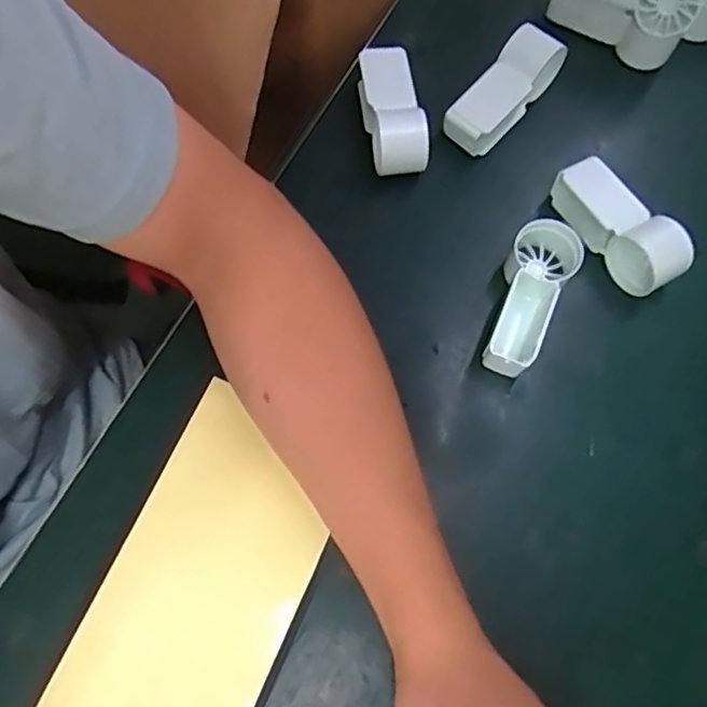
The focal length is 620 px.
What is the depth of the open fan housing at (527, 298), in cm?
37.9
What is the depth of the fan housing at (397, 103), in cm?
42.0
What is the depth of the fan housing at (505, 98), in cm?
42.5
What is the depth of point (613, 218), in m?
0.379
